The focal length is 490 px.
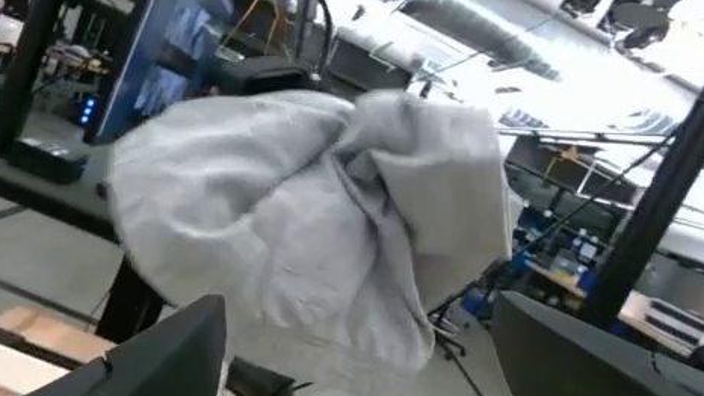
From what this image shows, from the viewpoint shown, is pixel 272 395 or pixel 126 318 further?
pixel 126 318

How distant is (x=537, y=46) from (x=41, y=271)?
159.11 inches

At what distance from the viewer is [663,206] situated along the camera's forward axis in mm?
636

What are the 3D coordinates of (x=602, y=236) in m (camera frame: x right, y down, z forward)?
(2.524, 0.400, 5.158)

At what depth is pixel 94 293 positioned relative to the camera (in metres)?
2.524

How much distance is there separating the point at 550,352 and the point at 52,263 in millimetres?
3061

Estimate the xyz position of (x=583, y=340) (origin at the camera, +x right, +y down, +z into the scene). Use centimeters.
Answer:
(3.8, 2.3, 8.2)

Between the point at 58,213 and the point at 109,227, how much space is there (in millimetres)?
100

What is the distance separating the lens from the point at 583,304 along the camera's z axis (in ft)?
2.187

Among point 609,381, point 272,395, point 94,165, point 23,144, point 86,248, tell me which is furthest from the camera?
point 86,248

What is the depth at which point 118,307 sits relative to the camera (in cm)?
92.5

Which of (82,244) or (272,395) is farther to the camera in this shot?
(82,244)

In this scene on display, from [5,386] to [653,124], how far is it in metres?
5.384

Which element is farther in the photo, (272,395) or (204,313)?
(272,395)

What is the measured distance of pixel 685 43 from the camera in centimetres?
385.2

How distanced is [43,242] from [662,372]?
10.831 ft

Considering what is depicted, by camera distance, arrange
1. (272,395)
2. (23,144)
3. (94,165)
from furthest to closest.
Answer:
(94,165) → (23,144) → (272,395)

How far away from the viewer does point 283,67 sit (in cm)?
30.9

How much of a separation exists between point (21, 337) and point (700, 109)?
946 mm

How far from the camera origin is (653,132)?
474.8 cm

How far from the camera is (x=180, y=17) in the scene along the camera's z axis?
0.978 metres

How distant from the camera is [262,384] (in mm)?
631

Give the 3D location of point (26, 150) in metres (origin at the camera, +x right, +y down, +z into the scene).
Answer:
(-0.622, -0.092, 0.884)
